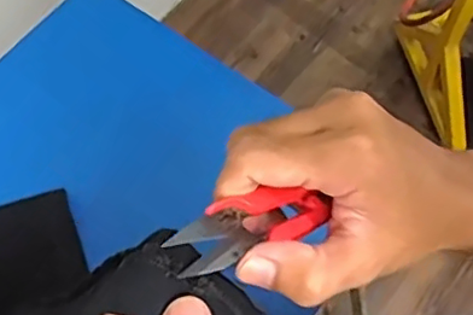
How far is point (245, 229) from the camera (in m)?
0.274
